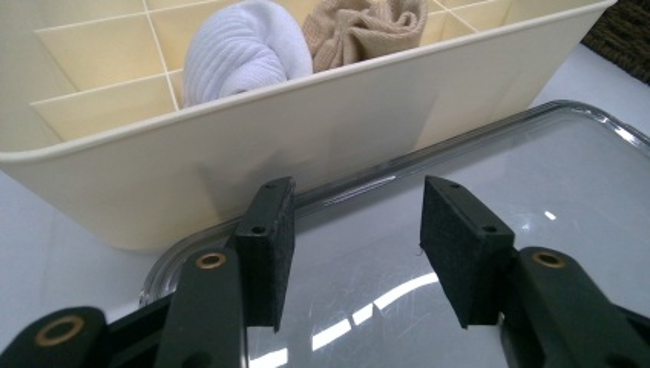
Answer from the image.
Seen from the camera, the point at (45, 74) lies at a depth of 16.7 cm.
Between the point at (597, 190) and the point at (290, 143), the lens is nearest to the point at (290, 143).
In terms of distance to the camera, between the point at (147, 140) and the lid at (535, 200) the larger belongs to the lid at (535, 200).
